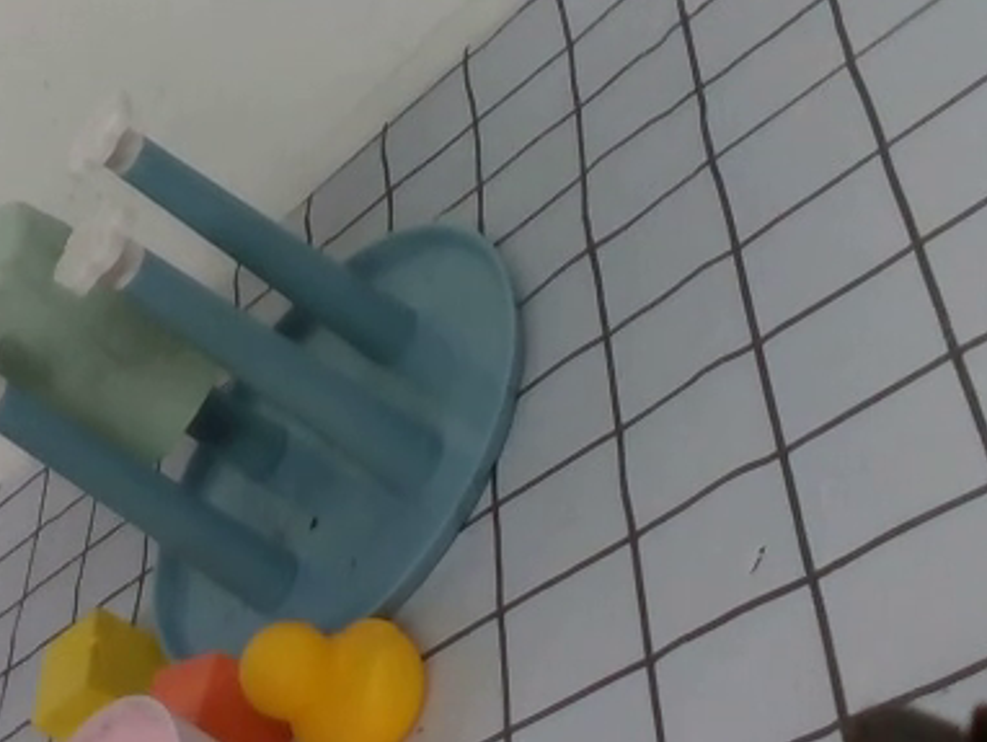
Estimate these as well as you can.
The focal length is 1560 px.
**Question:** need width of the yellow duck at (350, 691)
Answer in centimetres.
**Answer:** About 4.7 cm.

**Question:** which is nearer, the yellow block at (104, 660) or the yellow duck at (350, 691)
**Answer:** It looks like the yellow duck is nearer.

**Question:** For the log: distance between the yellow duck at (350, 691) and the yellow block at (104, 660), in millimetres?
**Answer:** It comes to 131 mm.

